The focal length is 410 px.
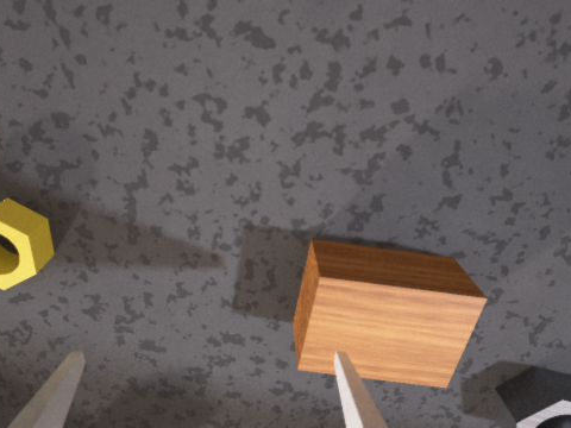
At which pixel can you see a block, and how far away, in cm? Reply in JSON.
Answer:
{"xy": [384, 313], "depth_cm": 13.2}

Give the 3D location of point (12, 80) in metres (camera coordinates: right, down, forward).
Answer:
(-0.085, -0.042, 0.119)

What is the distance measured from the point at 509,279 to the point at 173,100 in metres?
0.136

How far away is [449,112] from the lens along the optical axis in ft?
0.430

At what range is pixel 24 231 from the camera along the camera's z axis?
12.7 cm

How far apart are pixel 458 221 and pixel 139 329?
128mm

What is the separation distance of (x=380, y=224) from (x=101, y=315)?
114mm

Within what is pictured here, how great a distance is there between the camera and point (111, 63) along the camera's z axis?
0.390 ft

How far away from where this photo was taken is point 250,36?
0.388 feet

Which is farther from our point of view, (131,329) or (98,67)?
(131,329)

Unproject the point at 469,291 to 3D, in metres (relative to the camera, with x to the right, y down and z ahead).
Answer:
(0.057, 0.024, 0.133)

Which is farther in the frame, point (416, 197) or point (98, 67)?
point (416, 197)

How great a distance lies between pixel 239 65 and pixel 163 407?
5.91 inches

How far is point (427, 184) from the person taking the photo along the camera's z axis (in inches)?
5.54

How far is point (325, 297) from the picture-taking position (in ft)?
0.421

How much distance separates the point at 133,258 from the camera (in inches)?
5.79

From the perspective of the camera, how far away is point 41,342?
0.162m
